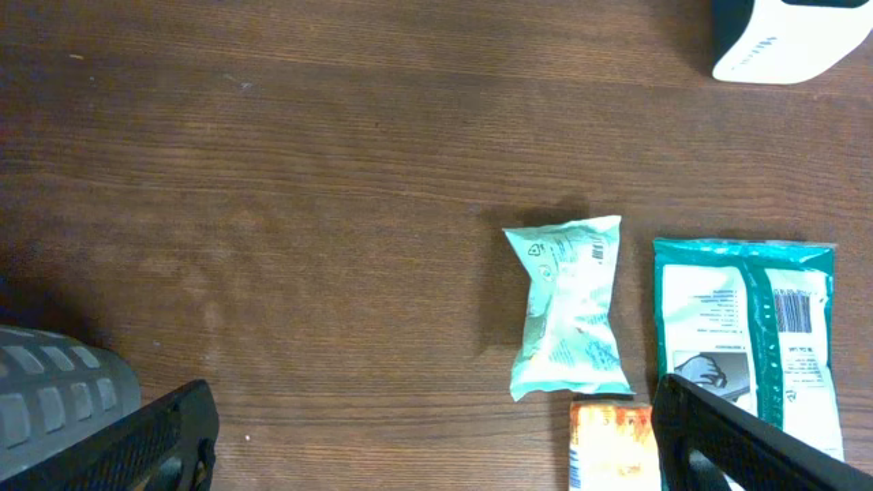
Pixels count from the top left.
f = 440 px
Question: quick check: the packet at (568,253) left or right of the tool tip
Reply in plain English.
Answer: Easy: right.

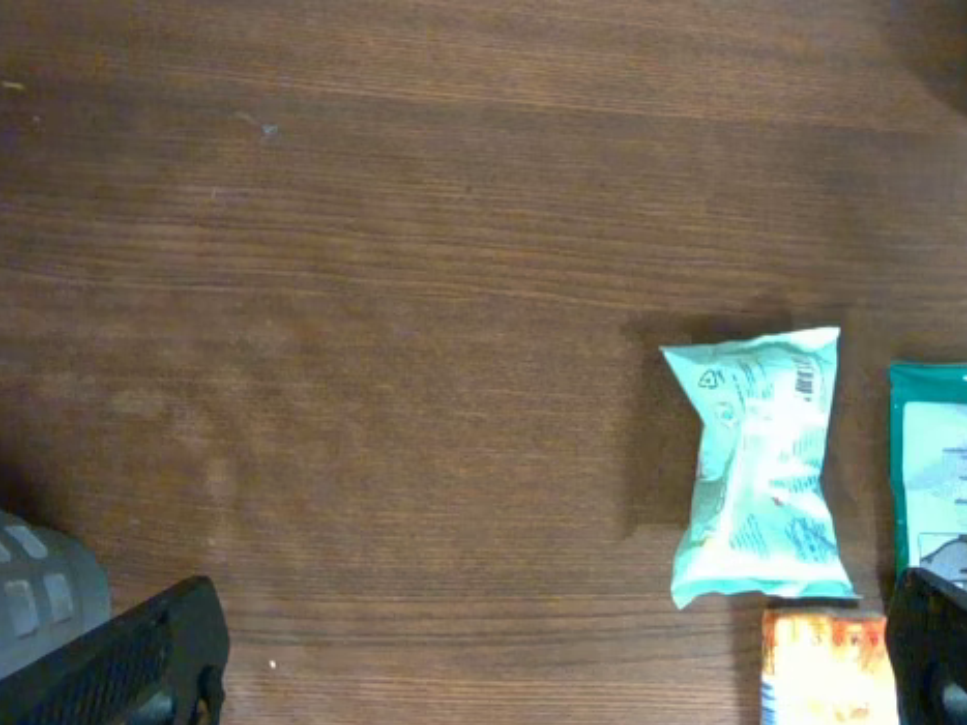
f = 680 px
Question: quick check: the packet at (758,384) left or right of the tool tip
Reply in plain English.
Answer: Easy: right.

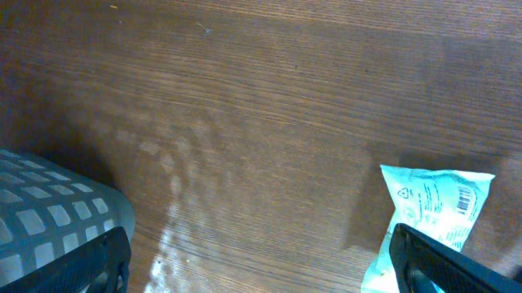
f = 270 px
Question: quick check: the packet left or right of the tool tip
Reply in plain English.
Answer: Easy: right.

